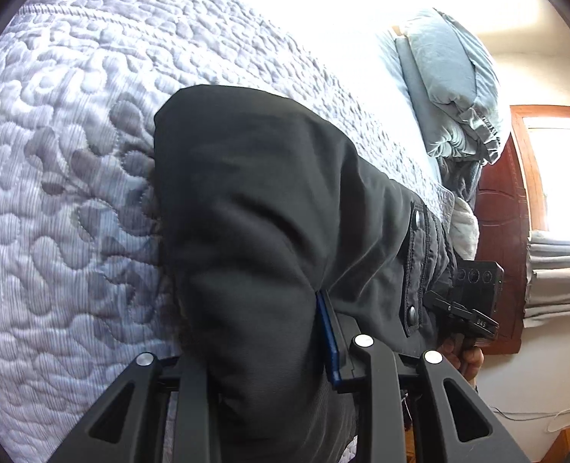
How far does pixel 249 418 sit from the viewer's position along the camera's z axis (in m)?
0.06

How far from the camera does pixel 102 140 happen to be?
0.336ft

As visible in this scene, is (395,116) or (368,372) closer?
(368,372)

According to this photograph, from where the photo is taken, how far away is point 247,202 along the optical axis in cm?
8.3

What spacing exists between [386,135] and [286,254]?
0.49m

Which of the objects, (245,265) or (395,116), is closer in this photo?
(245,265)

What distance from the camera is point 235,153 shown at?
86 mm

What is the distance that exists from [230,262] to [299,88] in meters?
0.27

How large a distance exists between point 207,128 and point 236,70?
148 mm

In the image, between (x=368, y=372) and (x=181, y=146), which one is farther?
(x=181, y=146)

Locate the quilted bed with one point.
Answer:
[60, 207]

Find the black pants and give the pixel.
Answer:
[273, 215]

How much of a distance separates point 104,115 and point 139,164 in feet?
0.14

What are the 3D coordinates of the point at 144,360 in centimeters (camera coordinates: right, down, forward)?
(-5.0, 4.5, 6.3)

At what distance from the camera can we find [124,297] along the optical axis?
0.360 ft

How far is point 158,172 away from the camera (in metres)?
0.09

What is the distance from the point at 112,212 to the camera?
4.31 inches

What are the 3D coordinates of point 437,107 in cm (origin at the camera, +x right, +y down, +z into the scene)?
(57.0, -47.1, 65.2)

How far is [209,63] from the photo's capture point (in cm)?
16.1
